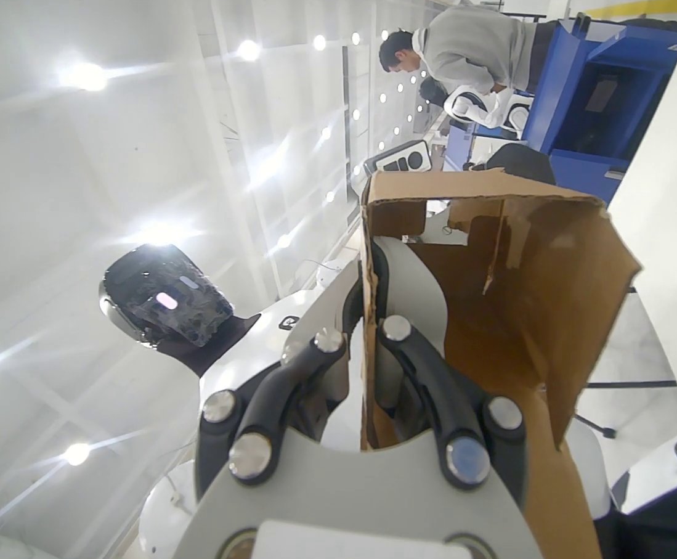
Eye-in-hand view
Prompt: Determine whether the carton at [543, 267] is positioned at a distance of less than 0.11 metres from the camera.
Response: No.

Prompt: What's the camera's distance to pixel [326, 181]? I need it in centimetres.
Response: 585.4 centimetres.

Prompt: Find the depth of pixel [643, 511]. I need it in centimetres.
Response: 62.4 centimetres.

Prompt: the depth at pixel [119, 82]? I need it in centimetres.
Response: 287.7 centimetres.

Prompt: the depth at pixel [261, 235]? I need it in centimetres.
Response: 487.6 centimetres.

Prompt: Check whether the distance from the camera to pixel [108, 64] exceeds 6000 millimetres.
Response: No.

